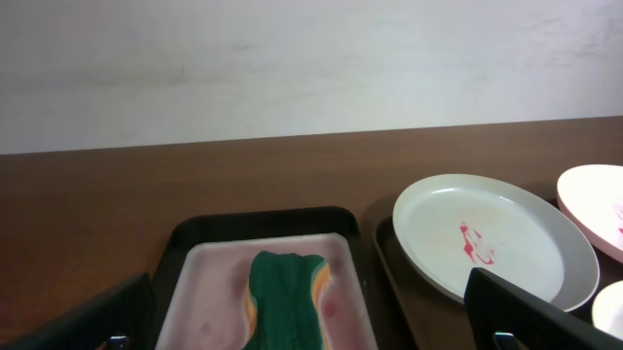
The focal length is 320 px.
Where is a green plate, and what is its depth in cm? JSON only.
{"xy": [496, 238], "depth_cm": 33.6}
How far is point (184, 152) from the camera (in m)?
0.575
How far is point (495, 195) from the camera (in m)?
0.382
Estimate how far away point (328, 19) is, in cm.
54.3
